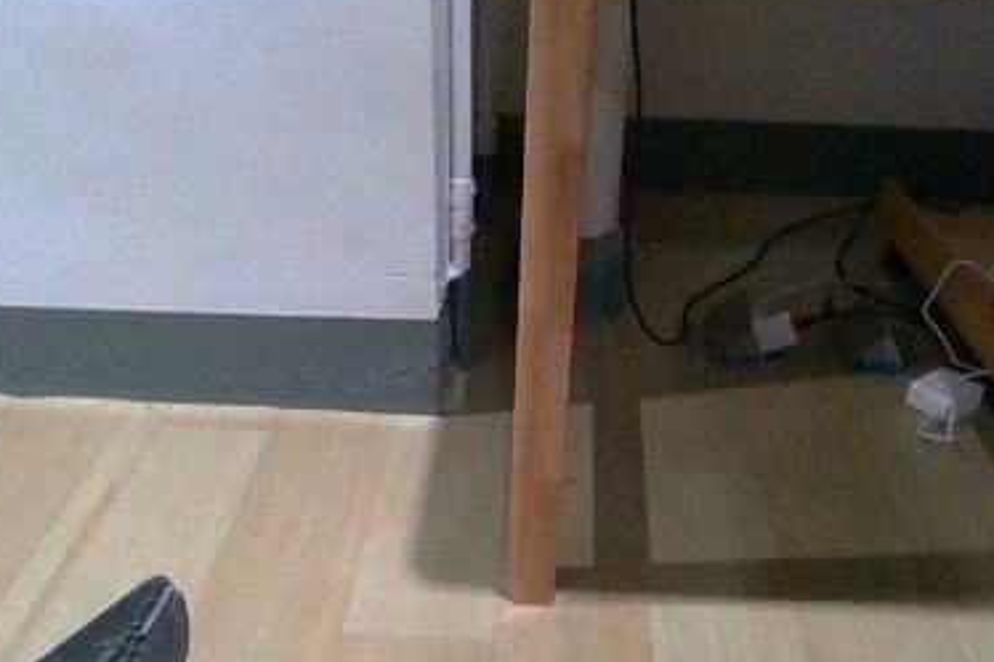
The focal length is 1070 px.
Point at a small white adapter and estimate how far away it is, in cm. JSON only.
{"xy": [942, 394], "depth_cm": 109.9}
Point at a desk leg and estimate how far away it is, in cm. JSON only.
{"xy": [532, 408], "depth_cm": 72.0}
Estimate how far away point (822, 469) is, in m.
1.039
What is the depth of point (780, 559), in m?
0.927
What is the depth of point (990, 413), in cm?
112.7
